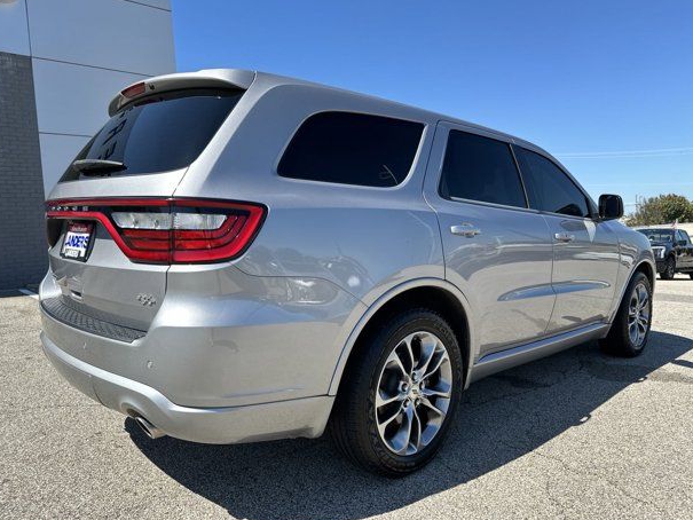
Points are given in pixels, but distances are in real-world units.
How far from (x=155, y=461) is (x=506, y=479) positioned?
1.82 m

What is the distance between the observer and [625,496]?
2.36 metres

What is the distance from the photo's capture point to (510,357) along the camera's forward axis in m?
3.19

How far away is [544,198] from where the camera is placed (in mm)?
3742

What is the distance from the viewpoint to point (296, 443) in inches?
116

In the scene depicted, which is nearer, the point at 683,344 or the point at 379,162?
the point at 379,162

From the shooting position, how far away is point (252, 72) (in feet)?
7.30

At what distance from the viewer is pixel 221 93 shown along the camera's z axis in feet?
7.32

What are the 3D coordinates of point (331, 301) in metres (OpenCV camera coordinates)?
(-0.06, 0.17, 2.13)

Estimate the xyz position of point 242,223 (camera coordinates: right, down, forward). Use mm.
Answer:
(-399, -139, 1946)

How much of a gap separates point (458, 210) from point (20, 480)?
2634mm

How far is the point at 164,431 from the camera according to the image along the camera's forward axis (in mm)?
1994

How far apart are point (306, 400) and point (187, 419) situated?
48cm

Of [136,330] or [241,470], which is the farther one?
[241,470]

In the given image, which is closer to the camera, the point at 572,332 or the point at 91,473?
the point at 91,473

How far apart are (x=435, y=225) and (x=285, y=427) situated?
1.25 metres

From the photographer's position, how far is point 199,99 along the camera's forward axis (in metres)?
2.27

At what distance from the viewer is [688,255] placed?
17.0 m

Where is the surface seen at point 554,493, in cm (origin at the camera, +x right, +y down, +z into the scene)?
(98, 109, 239)

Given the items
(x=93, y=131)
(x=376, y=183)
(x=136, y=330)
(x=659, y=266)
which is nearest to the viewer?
(x=136, y=330)

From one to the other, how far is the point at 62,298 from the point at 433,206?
1.97 m

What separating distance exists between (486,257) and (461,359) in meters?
0.60

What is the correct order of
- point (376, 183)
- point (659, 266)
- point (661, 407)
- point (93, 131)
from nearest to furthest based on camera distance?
point (376, 183) < point (661, 407) < point (93, 131) < point (659, 266)
